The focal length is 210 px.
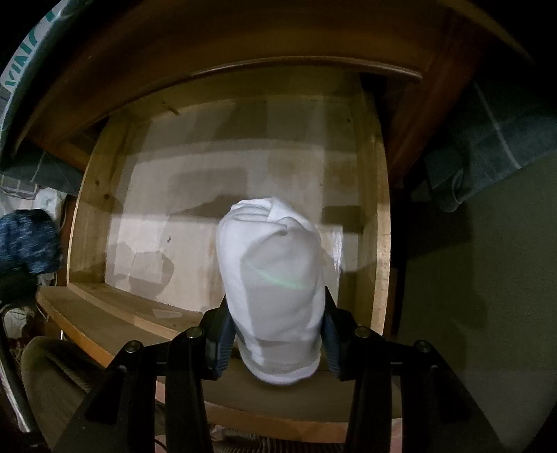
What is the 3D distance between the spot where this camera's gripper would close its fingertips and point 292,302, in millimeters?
46

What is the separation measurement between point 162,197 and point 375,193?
24.5 centimetres

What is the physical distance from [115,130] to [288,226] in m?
0.343

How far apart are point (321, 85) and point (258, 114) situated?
0.089 meters

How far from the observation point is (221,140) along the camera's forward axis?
0.246m

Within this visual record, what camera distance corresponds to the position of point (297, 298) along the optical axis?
8.5 centimetres

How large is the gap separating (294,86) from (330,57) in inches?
6.38

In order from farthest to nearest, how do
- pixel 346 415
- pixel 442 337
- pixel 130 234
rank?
pixel 130 234 > pixel 442 337 > pixel 346 415

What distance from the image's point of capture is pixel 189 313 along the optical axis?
0.685 feet

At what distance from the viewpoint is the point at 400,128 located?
0.130 meters

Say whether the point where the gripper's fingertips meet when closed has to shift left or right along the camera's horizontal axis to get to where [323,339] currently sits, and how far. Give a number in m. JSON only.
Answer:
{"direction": "right", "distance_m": 0.021}

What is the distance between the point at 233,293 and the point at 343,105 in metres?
0.262

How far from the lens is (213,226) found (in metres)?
0.228

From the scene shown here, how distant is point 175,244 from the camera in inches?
9.13

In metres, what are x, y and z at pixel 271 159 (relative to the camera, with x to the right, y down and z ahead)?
(-0.008, -0.089, 0.231)

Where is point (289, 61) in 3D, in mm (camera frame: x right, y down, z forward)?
(6, -98, 89)

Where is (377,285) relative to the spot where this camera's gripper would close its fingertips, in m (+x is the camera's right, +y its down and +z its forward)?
(0.065, -0.004, 0.001)

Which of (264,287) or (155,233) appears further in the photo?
(155,233)

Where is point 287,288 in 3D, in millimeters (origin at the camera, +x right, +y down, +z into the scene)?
(4, 20, 83)

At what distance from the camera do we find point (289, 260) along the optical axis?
80 millimetres

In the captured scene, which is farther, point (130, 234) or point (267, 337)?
point (130, 234)

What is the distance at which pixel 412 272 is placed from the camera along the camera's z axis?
286 mm

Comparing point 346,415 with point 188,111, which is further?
point 188,111

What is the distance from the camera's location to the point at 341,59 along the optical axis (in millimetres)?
83

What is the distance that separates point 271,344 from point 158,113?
359 mm

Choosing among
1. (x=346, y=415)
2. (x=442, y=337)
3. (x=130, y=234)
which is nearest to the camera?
(x=346, y=415)

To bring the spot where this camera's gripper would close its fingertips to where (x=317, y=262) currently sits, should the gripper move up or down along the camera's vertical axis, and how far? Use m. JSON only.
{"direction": "up", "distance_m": 0.026}
